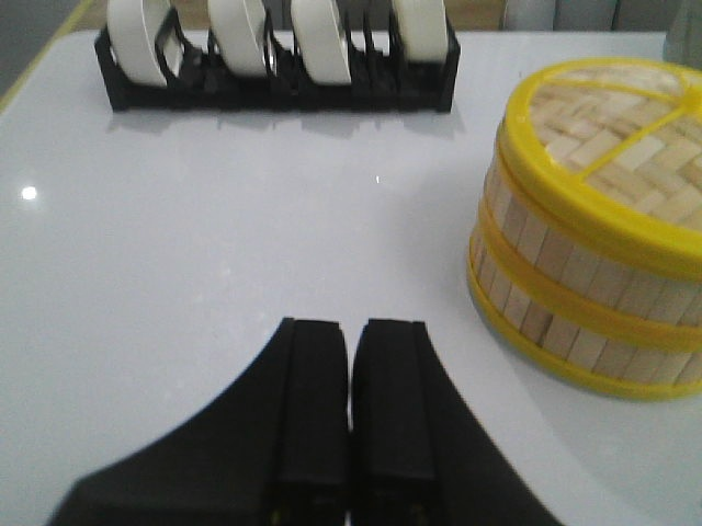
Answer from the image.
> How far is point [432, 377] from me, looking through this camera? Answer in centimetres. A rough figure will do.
10 centimetres.
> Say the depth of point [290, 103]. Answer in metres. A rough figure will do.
0.64 metres.
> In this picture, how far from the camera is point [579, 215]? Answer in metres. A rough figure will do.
0.31 metres.
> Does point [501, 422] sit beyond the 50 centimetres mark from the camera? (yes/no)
No.
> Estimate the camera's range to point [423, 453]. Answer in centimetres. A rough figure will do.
8 centimetres.
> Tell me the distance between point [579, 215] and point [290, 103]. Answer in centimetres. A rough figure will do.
41 centimetres.
